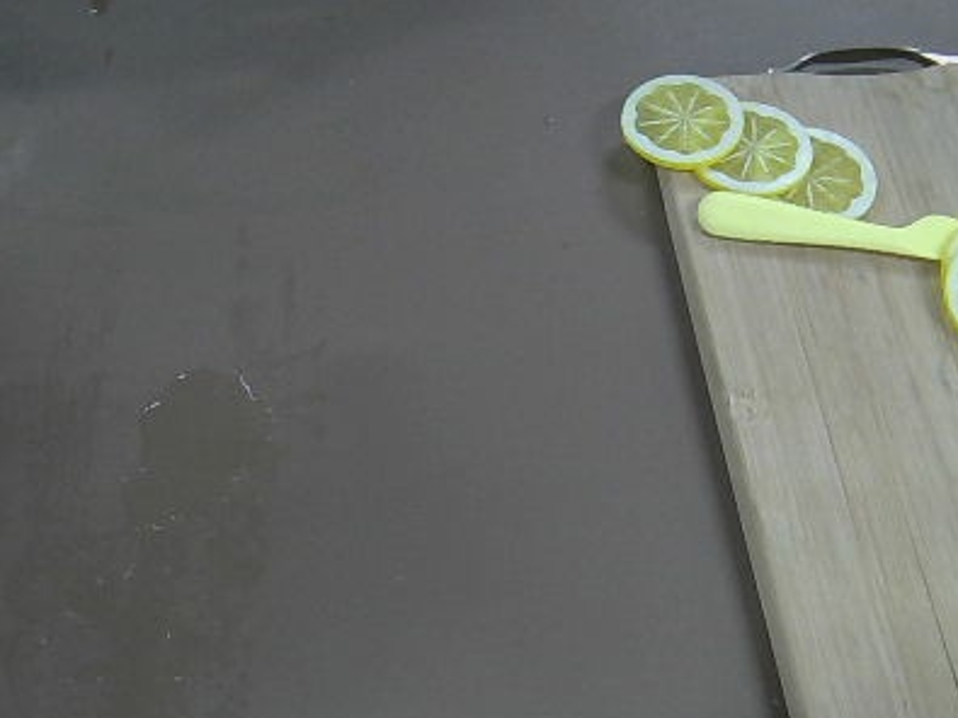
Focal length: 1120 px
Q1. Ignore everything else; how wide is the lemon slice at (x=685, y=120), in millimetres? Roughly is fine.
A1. 58 millimetres

